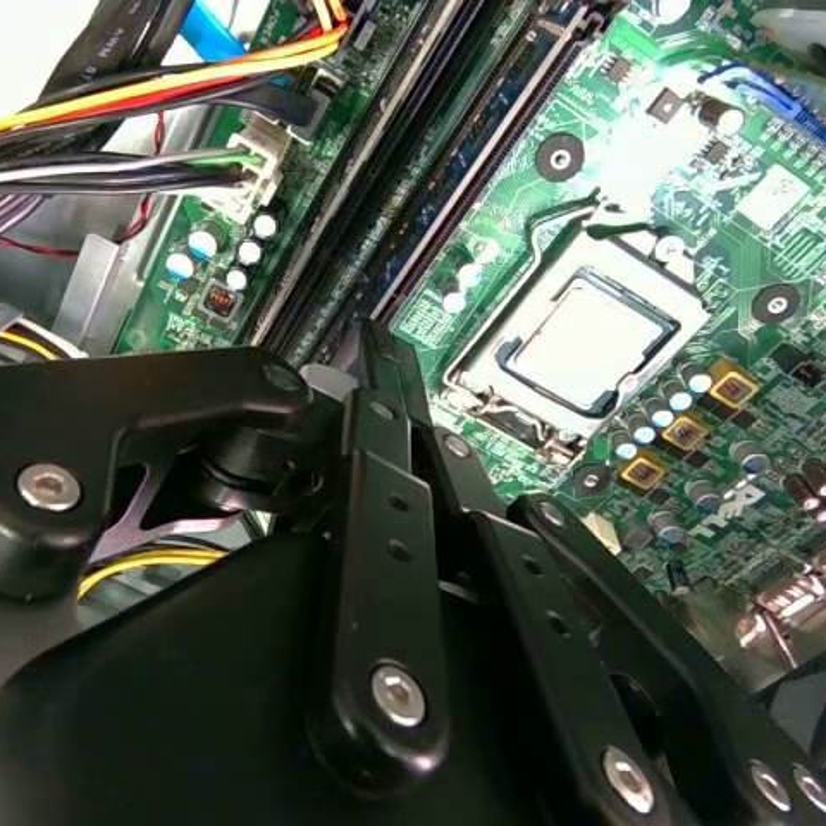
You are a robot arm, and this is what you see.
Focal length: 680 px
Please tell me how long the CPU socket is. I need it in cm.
around 7.3 centimetres
